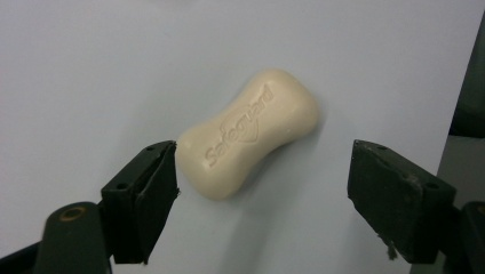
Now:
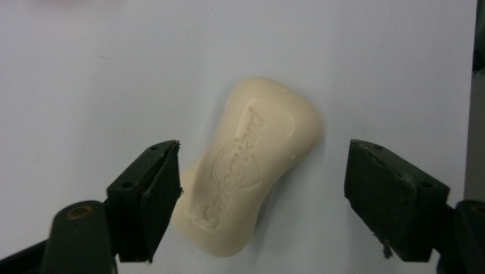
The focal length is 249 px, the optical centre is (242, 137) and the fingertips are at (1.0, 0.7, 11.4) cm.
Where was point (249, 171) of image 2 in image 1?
[251, 131]
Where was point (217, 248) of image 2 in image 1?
[207, 188]
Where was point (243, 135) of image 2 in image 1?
[254, 103]
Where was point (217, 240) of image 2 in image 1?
[210, 180]
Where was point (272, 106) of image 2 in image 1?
[283, 88]
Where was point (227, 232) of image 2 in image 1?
[219, 175]
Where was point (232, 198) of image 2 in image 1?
[232, 147]
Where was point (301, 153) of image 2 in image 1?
[296, 132]
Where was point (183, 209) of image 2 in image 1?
[191, 147]
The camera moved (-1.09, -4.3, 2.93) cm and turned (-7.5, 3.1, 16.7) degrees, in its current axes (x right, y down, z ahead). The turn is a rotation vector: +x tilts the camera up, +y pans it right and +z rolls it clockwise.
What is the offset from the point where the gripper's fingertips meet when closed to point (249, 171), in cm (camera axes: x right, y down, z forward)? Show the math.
Same point in image 1: (251, 131)
Lens distortion: small
Without the rotation = (251, 131) rotated by (7.5, -3.1, -16.7) degrees = (231, 98)
Shift in y = 98 - 171 = -73 px
Pixels from centre = 98 - 137 = -39 px
Depth = (focal length * move down - pixels from centre * move ahead) / shift = (249 * (-4.3) - (-39) * 2.93) / (-73) = (-1070.7 - (-114.27)) / (-73) = -956.43 / (-73) = 13.1 cm
Right of the camera = (x - centre x) * depth / focal length = (249 - 242) * 13.1 / 249 = 0.4 cm
Down from the camera = (y - centre y) * depth / focal length = (171 - 137) * 13.1 / 249 = 1.8 cm
Offset = (right, down, depth) - fingertips = (0.4, 1.8, 13.1) - (1.0, 0.7, 11.4) = (-0.6, 1.1, 1.7) cm
Between the fingers? maybe
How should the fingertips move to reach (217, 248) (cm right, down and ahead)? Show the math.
Same point in image 1: (207, 188)
Lens distortion: small
Without the rotation = (207, 188) rotated by (7.5, -3.1, -16.7) degrees = (205, 165)
Shift in y = 165 - 248 = -83 px
Pixels from centre = 165 - 137 = 28 px
Depth = (focal length * move down - pixels from centre * move ahead) / shift = (249 * (-4.3) - 28 * 2.93) / (-83) = (-1070.7 - 82.04) / (-83) = -1152.74 / (-83) = 13.9 cm
Right of the camera = (x - centre x) * depth / focal length = (217 - 242) * 13.9 / 249 = -1.4 cm
Down from the camera = (y - centre y) * depth / focal length = (248 - 137) * 13.9 / 249 = 6.2 cm
Offset = (right, down, depth) - fingertips = (-1.4, 6.2, 13.9) - (1.0, 0.7, 11.4) = (-2.4, 5.5, 2.5) cm
Between the fingers? no
